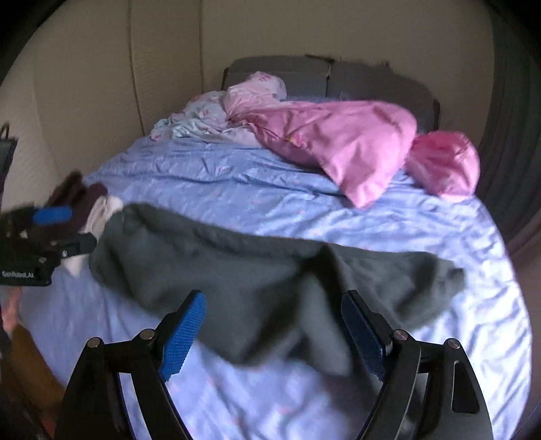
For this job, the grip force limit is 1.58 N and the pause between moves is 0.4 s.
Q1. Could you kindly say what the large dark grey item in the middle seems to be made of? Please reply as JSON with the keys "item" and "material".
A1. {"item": "large dark grey item", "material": "fabric"}

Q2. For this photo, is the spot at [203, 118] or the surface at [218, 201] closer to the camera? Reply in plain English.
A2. The surface at [218, 201] is closer to the camera.

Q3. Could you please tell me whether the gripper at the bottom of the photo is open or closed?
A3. It is open.

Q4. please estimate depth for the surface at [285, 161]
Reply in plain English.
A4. Approximately 54.5 cm.

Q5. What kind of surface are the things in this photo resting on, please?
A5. A bed.

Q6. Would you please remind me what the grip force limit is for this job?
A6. The grip force limit is 1.58 N.

